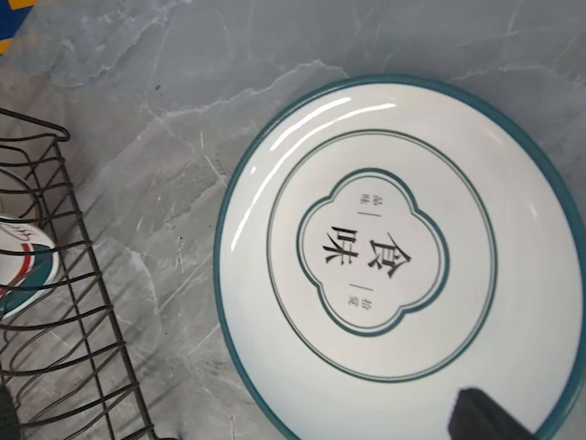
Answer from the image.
If you stretched a string from the spot at pixel (361, 68) straight to the spot at pixel (138, 199), how long would it be?
19.8 centimetres

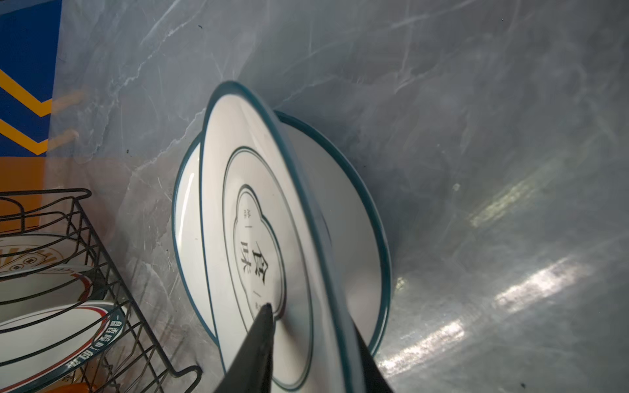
If you stretched a string from the spot at pixel (165, 29) straight to the spot at pixel (492, 217), how long would it be?
27.4 centimetres

